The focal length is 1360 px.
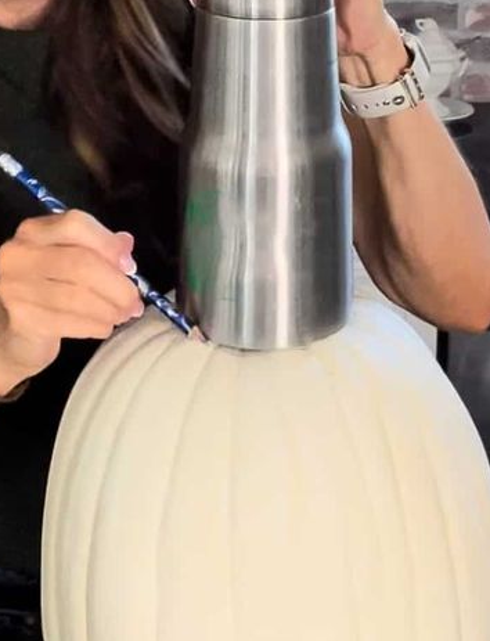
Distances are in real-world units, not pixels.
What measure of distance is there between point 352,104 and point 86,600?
17.6 inches

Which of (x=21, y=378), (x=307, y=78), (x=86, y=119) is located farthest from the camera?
(x=86, y=119)

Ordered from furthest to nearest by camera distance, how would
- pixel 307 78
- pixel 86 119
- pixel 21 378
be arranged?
pixel 86 119 > pixel 21 378 > pixel 307 78

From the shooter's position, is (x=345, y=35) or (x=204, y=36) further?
(x=345, y=35)

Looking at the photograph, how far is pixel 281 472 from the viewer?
0.65 m

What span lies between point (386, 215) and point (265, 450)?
17.8 inches

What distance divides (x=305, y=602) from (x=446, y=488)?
0.10 m

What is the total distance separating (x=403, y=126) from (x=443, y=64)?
128 centimetres

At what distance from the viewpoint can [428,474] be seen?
686 millimetres

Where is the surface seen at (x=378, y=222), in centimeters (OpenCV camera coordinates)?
(11, -8, 109)

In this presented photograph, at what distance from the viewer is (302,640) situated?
653mm

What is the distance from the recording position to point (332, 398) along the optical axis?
673 millimetres

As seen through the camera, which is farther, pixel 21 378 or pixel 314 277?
pixel 21 378

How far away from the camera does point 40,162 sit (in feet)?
3.75

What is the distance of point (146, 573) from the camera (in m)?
0.67

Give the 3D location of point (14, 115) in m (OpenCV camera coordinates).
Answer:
(-0.19, -0.17, 1.14)

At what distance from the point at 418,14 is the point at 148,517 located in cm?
189

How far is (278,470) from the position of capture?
2.14ft

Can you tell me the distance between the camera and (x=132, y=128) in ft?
3.67

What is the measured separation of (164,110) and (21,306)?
0.37 m

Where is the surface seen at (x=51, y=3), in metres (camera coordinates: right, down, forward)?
(-0.16, -0.26, 1.12)

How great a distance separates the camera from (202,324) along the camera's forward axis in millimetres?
692

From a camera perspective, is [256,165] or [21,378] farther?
[21,378]
